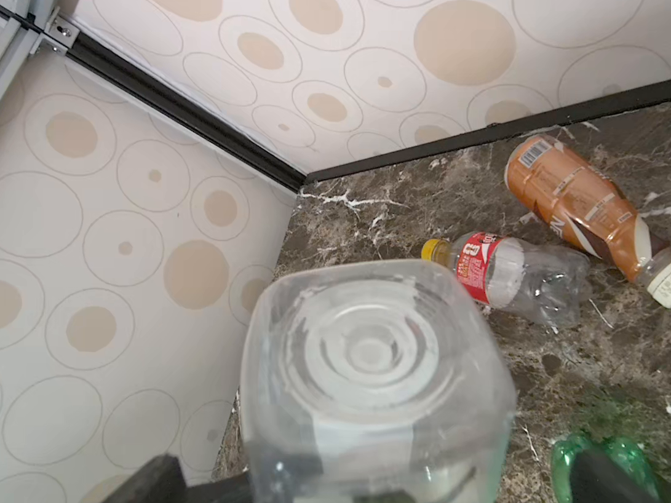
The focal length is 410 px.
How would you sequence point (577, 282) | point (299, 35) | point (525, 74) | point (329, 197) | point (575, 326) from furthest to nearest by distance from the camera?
point (329, 197) → point (299, 35) → point (525, 74) → point (575, 326) → point (577, 282)

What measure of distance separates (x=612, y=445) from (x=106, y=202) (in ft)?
2.147

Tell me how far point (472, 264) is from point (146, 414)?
0.546m

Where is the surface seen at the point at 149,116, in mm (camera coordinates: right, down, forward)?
(-282, -196, 667)

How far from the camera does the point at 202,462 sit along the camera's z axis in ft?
2.313

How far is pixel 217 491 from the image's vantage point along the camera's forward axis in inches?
5.99

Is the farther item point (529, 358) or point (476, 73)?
point (476, 73)

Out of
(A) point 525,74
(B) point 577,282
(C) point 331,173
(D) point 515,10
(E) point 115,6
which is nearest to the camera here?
(B) point 577,282

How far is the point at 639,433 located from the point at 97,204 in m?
0.674

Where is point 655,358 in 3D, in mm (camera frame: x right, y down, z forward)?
(234, 73, 279)

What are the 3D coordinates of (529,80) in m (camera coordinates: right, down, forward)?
(0.209, -0.171, 0.419)

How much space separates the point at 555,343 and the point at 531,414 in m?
0.059

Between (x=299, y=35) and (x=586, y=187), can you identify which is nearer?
(x=586, y=187)

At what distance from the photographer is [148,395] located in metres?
0.657

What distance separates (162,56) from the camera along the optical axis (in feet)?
1.935

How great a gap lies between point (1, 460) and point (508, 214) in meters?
0.657

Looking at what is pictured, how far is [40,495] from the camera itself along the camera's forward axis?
57.5 cm

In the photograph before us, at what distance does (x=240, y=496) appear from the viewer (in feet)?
0.499

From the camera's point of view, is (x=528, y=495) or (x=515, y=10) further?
(x=515, y=10)

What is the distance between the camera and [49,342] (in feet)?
1.915

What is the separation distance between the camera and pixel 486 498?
0.099 metres

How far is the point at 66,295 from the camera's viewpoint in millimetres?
596

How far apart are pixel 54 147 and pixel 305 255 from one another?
14.29 inches
